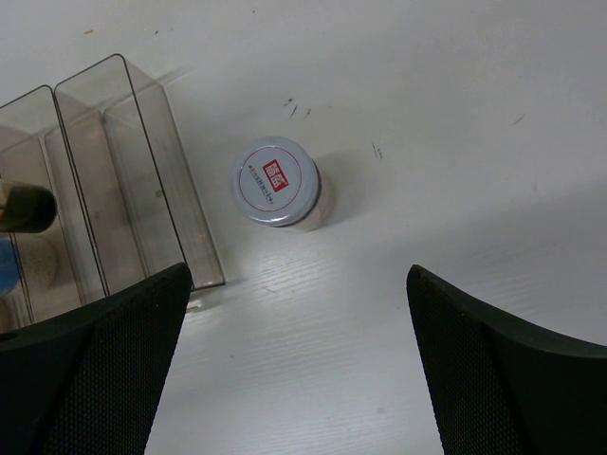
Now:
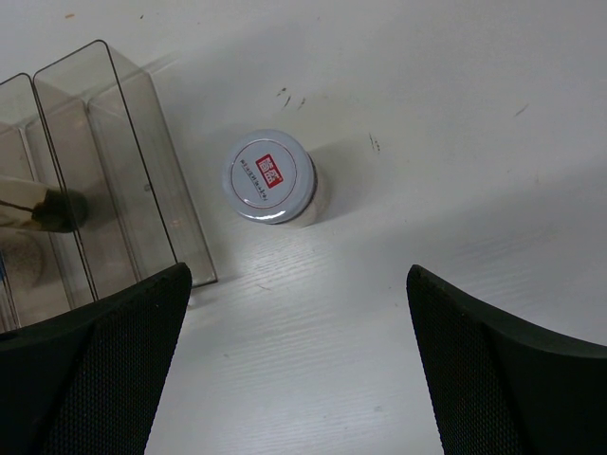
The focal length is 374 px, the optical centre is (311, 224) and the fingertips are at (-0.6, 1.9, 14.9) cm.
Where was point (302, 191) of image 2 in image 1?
[306, 195]
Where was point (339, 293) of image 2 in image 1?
[343, 296]
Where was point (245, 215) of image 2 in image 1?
[251, 217]
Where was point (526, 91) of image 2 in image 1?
[525, 100]
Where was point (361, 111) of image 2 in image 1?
[365, 120]
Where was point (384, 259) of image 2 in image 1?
[387, 264]
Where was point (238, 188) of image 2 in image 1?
[245, 191]
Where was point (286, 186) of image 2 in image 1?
[291, 190]
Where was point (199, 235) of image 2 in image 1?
[208, 239]
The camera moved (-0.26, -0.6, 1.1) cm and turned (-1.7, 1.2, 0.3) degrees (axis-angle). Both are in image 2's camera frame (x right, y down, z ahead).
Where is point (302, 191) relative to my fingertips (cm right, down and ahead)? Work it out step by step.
Match in image 1: (306, 195)
Lens distortion: small
With the camera's turn undone = (306, 195) rotated by (1.7, -1.2, -0.3) degrees = (298, 184)
Parallax in y = 184 - 191 = -7 px, too small to triangulate
Depth ≈ 23.8 cm
Right of the camera = (x - centre x) * depth / focal length = (302 - 311) * 23.8 / 374 = -0.6 cm
Down from the camera = (y - centre y) * depth / focal length = (191 - 224) * 23.8 / 374 = -2.1 cm
From the fingertips = (right, down, depth) - fingertips = (-0.6, -2.1, 23.8) - (-0.6, 1.9, 14.9) = (0.0, -4.0, 8.9) cm
Between the fingers? no
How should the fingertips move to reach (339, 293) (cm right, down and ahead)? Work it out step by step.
Match in image 1: (343, 296)
Lens distortion: small
With the camera's turn undone = (343, 296) rotated by (1.7, -1.2, -0.3) degrees = (335, 284)
Parallax in y = 284 - 293 = -9 px, too small to triangulate
Depth ≈ 32.3 cm
Right of the camera = (x - centre x) * depth / focal length = (339 - 311) * 32.3 / 374 = 2.4 cm
Down from the camera = (y - centre y) * depth / focal length = (293 - 224) * 32.3 / 374 = 6.0 cm
From the fingertips = (right, down, depth) - fingertips = (2.4, 6.0, 32.3) - (-0.6, 1.9, 14.9) = (3.0, 4.1, 17.4) cm
Between the fingers? no
